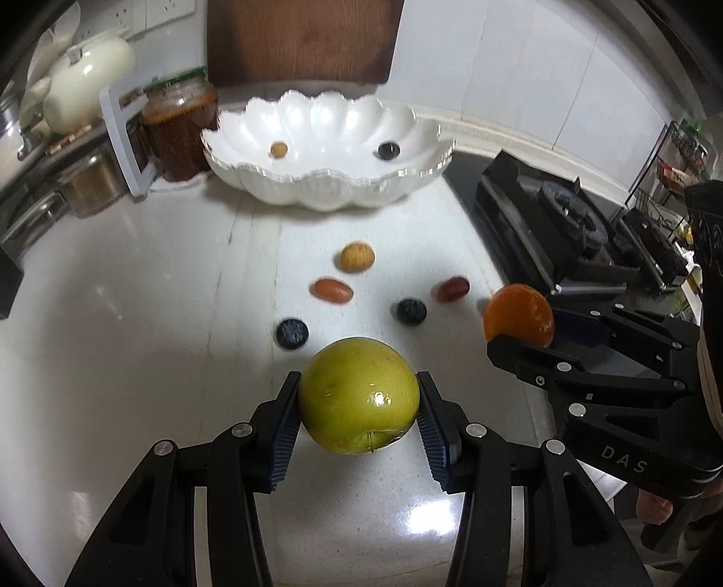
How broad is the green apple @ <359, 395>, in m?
It's about 0.045 metres across.
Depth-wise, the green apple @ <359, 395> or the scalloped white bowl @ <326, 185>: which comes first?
The green apple, it seems.
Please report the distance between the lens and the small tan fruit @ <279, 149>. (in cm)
Looks like 29.6 centimetres.
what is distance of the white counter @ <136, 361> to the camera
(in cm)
16.1 centimetres, roughly.
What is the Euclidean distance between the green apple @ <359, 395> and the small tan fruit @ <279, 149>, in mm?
Best guess: 321 millimetres.
